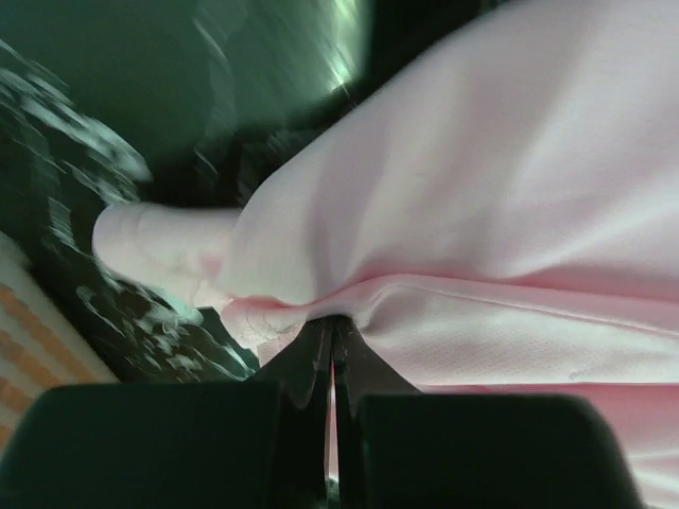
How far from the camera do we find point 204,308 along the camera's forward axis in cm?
17.3

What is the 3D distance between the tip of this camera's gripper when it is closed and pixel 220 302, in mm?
42

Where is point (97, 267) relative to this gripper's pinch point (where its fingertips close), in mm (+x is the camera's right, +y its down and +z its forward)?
(-98, -15, 19)

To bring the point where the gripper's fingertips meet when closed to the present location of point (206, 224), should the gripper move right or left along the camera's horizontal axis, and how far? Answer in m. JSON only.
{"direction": "left", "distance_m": 0.040}

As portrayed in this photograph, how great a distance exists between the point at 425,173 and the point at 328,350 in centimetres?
5.0

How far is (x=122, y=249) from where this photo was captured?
13.9cm

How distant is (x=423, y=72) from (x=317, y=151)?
3.0cm

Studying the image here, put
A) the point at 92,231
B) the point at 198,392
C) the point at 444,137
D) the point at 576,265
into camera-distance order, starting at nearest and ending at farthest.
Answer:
the point at 198,392 < the point at 444,137 < the point at 576,265 < the point at 92,231

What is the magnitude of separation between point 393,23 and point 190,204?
80 mm

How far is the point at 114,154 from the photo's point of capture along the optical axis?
11.7 cm

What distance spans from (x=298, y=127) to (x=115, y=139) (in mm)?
55

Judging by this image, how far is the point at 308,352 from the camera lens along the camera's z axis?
97 mm

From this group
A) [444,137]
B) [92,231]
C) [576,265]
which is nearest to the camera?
[444,137]

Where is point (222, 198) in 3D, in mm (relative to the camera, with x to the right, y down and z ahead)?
(-35, -17, 121)

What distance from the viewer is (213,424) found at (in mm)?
32

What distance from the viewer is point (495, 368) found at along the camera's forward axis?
14.2 cm

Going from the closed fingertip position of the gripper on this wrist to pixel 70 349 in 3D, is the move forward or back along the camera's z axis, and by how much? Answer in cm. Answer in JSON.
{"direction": "forward", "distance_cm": 4.7}

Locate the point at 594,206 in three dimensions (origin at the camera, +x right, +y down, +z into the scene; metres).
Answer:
(0.062, -0.013, 0.100)

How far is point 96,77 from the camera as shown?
0.099 m

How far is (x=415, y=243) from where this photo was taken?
0.118 meters

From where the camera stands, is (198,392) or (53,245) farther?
(53,245)

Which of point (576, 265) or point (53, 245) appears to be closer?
point (576, 265)

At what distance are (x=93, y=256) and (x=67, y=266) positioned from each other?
2.1cm

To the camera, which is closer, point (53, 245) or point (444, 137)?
point (444, 137)

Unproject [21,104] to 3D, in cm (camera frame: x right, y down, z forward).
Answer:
(-8.7, -4.2, 11.1)

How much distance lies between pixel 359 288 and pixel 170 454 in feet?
0.324

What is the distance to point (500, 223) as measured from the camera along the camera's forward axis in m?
0.108
